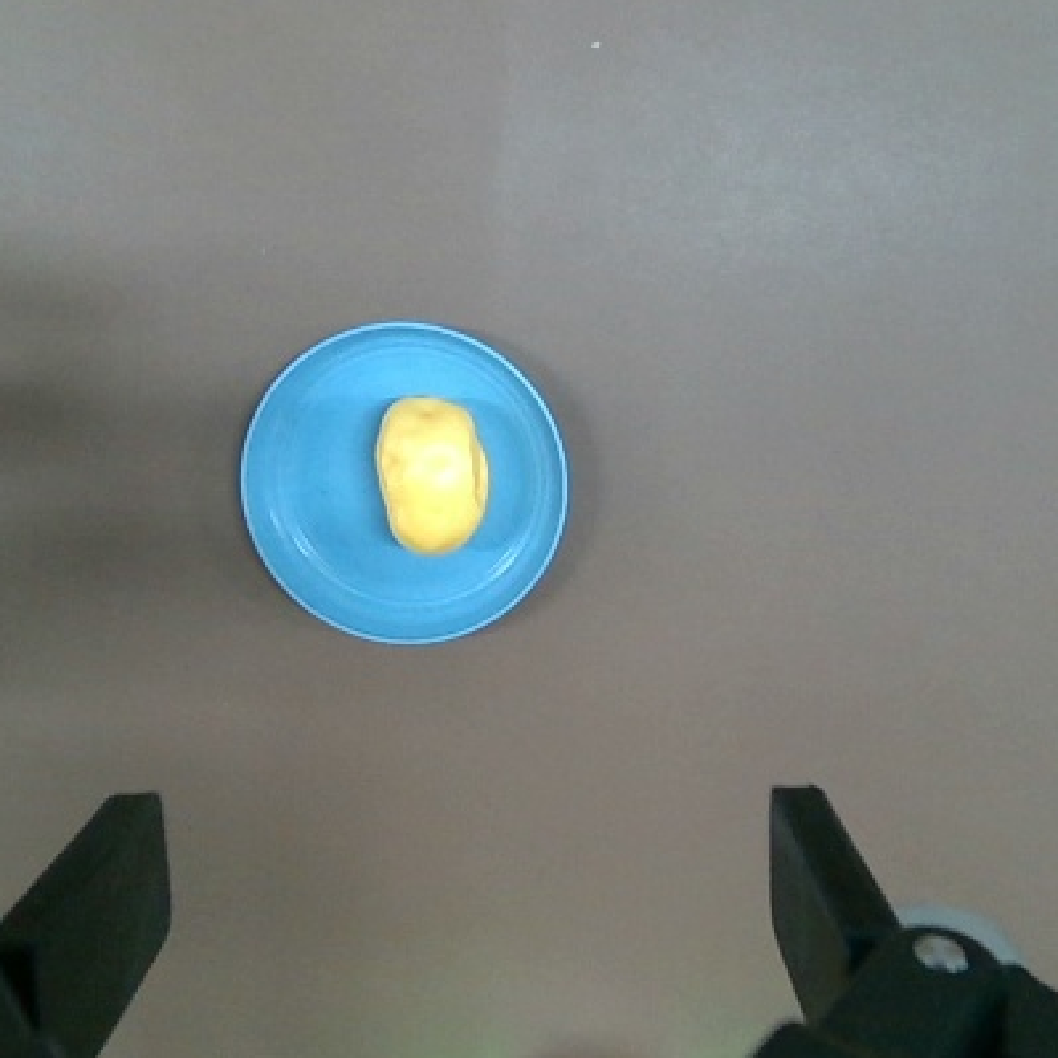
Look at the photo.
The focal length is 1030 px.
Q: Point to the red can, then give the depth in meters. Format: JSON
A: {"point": null, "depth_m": null}
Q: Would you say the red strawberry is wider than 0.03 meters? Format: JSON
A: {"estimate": null}
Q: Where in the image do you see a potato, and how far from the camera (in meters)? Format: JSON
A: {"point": [430, 473], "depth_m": 0.59}
